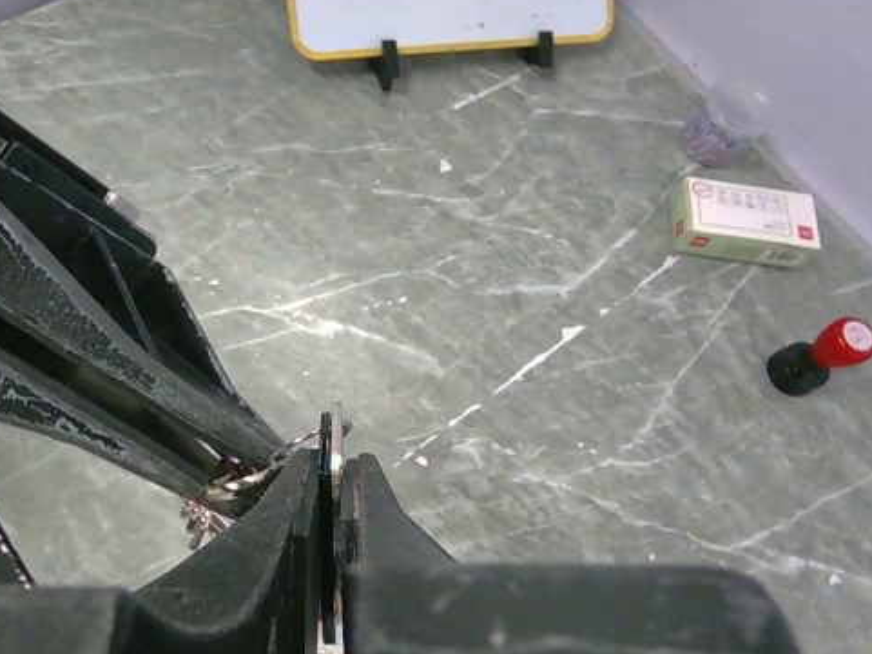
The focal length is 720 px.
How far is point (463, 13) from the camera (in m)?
0.618
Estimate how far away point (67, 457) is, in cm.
48.0
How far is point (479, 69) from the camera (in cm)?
65.1
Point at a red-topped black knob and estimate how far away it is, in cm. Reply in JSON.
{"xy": [847, 345], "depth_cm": 50.4}
